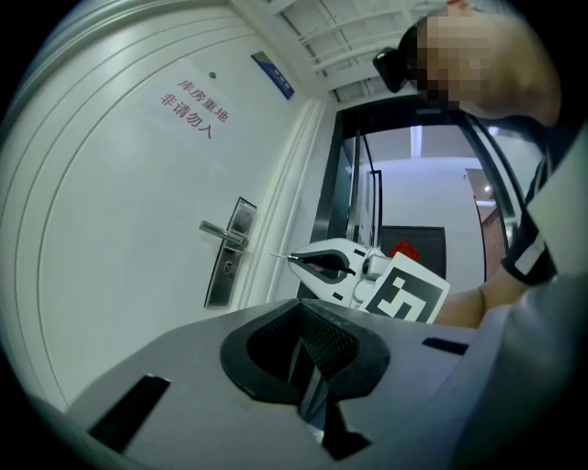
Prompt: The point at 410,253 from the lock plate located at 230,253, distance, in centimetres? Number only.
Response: 334.4

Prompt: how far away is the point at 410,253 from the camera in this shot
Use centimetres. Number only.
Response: 244.1

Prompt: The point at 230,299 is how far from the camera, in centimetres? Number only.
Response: 37.6

